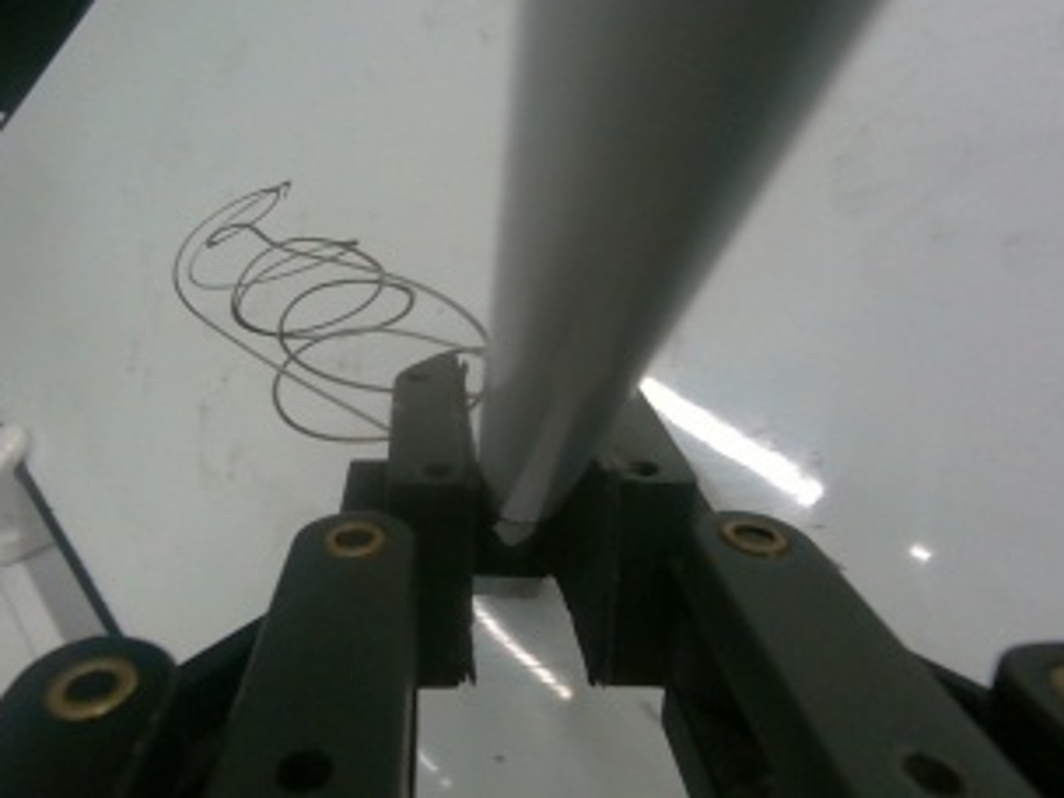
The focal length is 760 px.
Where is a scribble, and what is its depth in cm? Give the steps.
Pixel: (299, 299)
Endpoints: (269, 394), (368, 254)
Span in the image = sqrt((368 - 269)^2 + (394 - 254)^2) = 171 px
Physical span ≈ 3.5 cm
Depth = focal length * physical span / span in the image = 760 * 3.5 / 171 = 15.6 cm
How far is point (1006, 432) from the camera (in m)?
0.10
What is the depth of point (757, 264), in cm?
11.7
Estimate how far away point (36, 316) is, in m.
0.21
